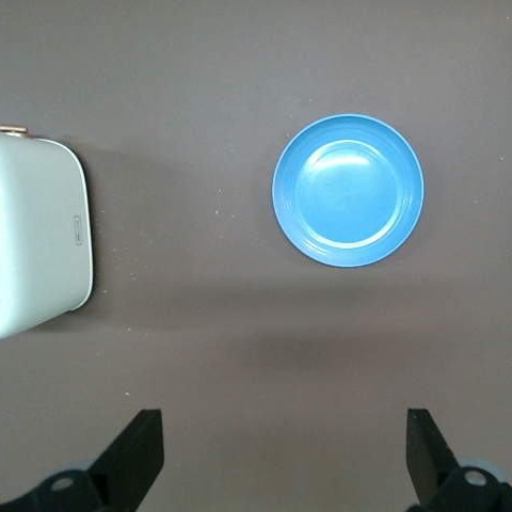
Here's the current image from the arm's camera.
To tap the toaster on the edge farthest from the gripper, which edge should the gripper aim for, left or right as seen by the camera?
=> left
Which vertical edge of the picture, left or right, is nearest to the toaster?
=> left
